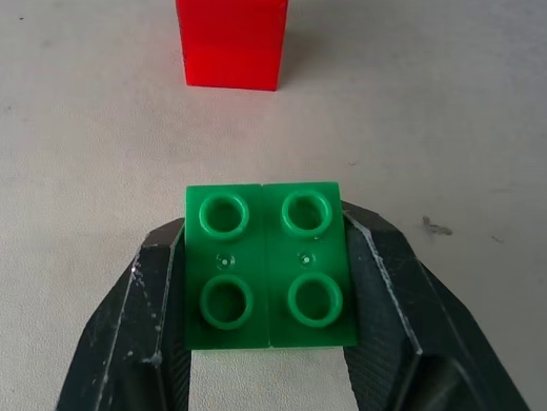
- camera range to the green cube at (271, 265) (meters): 0.083
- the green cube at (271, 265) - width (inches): 1.3
